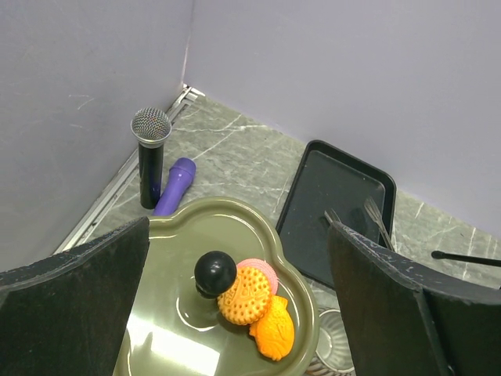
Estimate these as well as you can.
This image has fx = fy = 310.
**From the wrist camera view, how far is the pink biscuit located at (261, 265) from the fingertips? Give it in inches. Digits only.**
5.9

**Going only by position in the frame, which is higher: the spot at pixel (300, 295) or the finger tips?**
The finger tips.

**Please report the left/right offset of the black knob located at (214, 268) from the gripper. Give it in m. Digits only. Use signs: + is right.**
-0.017

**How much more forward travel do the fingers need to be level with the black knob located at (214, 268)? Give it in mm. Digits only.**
7

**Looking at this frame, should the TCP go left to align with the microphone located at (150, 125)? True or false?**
True.

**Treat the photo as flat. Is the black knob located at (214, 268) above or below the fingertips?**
Below.

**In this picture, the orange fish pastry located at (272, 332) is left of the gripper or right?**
right

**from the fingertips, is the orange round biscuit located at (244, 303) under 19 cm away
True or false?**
True.

